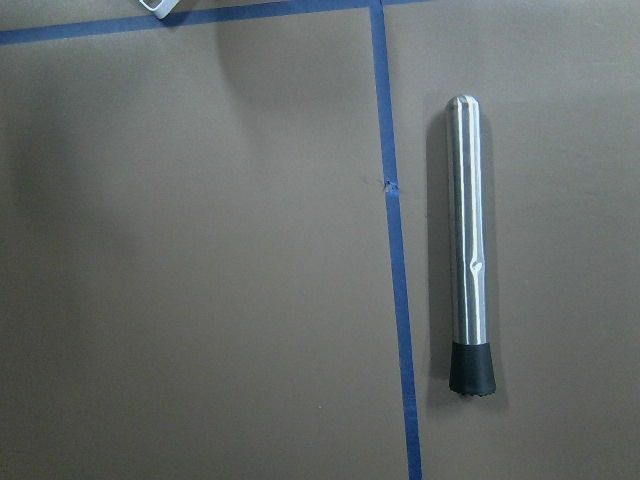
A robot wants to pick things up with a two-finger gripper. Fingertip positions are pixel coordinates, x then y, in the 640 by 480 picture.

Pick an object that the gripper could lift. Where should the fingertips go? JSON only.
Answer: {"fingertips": [[433, 245], [494, 244]]}

